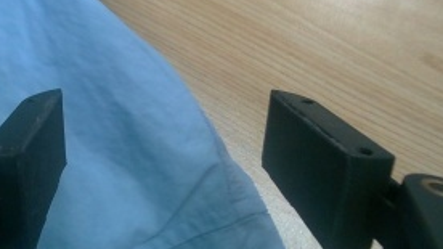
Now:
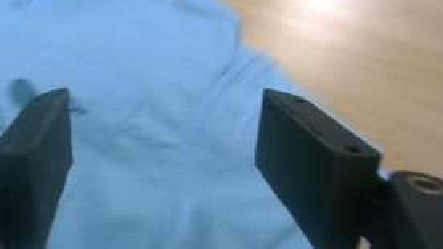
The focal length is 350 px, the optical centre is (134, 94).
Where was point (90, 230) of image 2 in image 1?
[160, 96]
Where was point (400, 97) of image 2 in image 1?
out of view
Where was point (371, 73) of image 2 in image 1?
out of view
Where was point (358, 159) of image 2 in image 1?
on the gripper
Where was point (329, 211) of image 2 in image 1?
on the gripper
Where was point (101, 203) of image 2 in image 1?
[171, 67]
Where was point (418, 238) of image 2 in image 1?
on the gripper
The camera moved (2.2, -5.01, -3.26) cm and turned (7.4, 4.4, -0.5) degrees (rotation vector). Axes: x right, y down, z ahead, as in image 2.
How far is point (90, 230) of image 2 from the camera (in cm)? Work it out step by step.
In image 1: (160, 96)
Lens distortion: small
With the camera's turn undone = (160, 96) rotated by (-7.4, -4.4, 0.5) degrees = (133, 142)
Disparity in y = 142 - 230 = -88 px
Pixels from centre = 142 - 94 = 48 px
Depth = (focal length * move down - pixels from centre * move ahead) / disparity = (350 * (-5.01) - 48 * (-3.26)) / (-88) = (-1753.5 - (-156.48)) / (-88) = -1597.02 / (-88) = 18.1 cm
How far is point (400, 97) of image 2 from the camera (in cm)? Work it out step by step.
In image 1: out of view, so can't triangulate
Estimated depth ~ 23.6 cm
